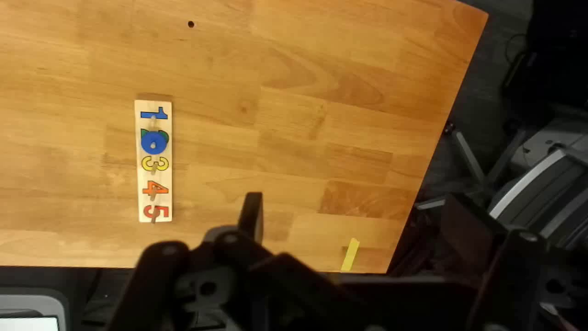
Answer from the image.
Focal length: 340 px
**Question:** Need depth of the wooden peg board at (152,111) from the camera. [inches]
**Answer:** 20.9in

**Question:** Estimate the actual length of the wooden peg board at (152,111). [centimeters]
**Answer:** 21.5cm

